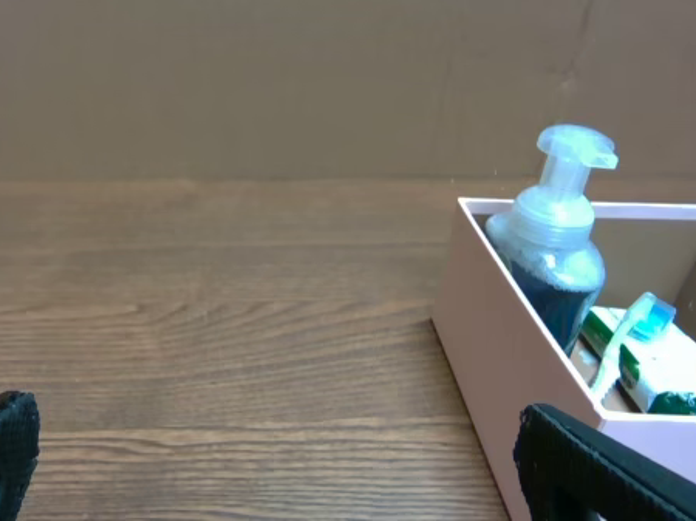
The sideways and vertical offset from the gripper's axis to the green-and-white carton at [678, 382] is 23.9 cm to the right and 13.2 cm down.
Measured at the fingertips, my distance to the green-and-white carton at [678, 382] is 31.7 cm.
